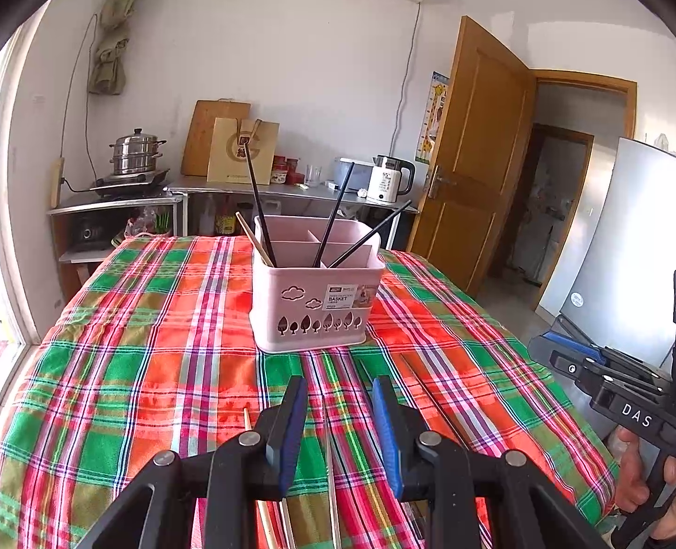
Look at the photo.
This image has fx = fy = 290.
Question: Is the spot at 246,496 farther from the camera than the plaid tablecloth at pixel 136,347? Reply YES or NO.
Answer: NO.

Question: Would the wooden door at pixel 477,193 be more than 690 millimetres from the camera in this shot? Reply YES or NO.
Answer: YES.

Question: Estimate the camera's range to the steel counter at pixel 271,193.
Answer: 1178 millimetres.

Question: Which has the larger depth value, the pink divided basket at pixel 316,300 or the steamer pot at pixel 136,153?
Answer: The steamer pot.

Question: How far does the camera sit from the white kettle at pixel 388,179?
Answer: 1304 millimetres.

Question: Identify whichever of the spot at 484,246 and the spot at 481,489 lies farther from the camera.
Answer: The spot at 484,246.

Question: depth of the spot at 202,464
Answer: 62 millimetres.

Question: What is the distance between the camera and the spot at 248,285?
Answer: 456 millimetres.

